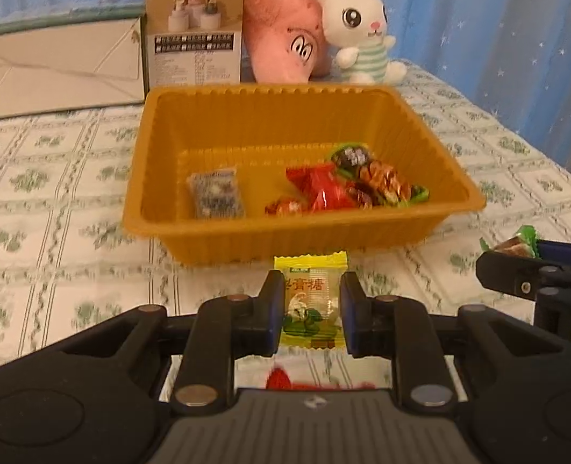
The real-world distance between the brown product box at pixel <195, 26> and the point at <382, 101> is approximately 0.271m.
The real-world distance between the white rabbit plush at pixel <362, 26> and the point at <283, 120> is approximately 0.219m.
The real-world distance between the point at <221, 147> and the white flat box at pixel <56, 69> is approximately 0.271m.
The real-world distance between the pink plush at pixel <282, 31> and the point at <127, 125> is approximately 0.255m.
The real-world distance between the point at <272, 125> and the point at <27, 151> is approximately 0.301m.
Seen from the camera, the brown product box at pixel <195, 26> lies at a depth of 0.480m.
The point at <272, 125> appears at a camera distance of 0.425m.
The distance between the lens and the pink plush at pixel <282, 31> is 0.524m.
